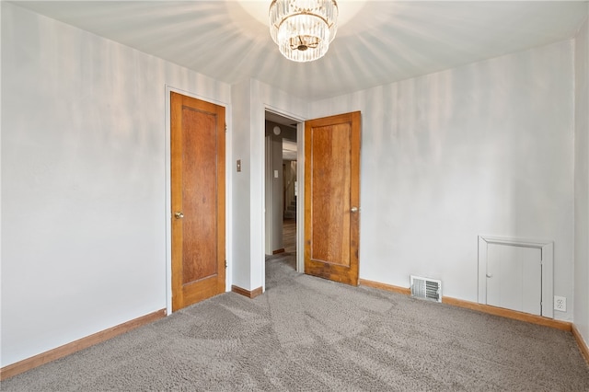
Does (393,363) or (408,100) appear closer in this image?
(393,363)

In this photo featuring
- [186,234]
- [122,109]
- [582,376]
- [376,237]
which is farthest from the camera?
[376,237]

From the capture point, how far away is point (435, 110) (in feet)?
9.26

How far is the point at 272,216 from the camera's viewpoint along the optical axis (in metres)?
4.85

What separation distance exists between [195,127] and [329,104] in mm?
1756

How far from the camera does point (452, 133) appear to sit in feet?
8.94

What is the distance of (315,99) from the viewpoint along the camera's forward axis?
3672 mm

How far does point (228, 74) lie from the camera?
2.84 meters

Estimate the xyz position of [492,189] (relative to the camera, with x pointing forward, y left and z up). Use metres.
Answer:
(2.52, -1.83, 0.06)

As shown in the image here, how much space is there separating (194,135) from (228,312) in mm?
1776

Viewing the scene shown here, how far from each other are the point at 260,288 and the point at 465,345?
1936 millimetres

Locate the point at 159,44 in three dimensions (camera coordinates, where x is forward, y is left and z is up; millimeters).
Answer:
(2230, 1100, 1236)

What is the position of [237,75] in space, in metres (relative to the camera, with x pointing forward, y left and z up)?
(2.85, 0.59, 1.25)

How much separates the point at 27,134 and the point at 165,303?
168 cm

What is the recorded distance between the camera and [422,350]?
197 cm

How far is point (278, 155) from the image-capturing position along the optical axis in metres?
4.93

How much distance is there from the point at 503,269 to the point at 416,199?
0.98 metres

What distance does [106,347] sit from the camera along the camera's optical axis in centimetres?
203

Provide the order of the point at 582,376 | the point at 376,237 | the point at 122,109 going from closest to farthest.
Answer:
1. the point at 582,376
2. the point at 122,109
3. the point at 376,237

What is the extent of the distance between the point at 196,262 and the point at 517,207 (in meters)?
3.06

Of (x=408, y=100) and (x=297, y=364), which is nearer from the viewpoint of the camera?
(x=297, y=364)

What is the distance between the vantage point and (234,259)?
10.3ft

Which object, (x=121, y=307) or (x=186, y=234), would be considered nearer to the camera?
(x=121, y=307)
